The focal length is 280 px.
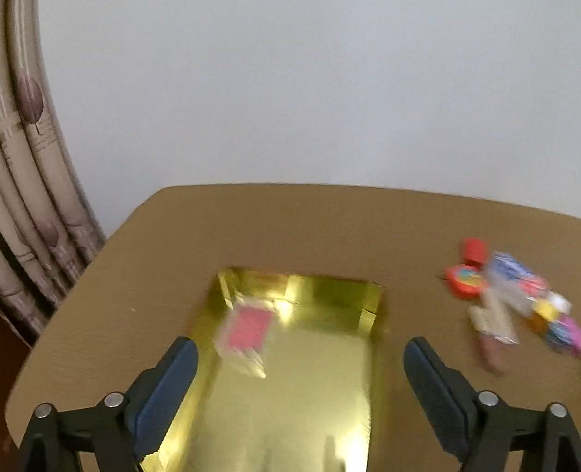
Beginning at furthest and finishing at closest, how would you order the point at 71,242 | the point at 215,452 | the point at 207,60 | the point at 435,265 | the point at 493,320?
the point at 71,242
the point at 207,60
the point at 435,265
the point at 493,320
the point at 215,452

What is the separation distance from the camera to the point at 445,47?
0.336 m

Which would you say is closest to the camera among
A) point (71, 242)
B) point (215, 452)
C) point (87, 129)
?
point (215, 452)

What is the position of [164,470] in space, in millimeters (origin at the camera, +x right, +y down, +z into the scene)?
(-117, 204, 165)

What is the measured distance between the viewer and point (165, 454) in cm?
17.6

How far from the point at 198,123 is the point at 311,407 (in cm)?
50.6

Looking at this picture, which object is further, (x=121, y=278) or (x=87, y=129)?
(x=87, y=129)

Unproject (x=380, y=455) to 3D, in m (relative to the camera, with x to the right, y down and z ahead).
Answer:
(0.076, 0.184, 0.175)

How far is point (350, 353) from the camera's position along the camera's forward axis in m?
0.258

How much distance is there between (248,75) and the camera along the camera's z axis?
43.0 cm

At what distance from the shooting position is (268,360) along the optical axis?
10.16 inches

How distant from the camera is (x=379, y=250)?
0.375 metres

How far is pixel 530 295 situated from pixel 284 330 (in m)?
0.304

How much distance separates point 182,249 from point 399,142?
40.8 centimetres

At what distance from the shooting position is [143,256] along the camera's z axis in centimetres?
40.1

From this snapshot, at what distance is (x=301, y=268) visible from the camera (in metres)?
0.358

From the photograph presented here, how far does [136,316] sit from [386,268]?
1.086 ft

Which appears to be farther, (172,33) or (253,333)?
(172,33)

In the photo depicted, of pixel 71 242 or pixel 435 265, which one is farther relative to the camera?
pixel 71 242

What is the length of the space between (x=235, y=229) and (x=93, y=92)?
49.1 cm

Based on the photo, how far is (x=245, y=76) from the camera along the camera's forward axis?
1.418ft

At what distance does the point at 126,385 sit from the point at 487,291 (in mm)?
440

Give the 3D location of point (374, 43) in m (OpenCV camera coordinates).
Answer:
(0.130, -0.314, 0.364)
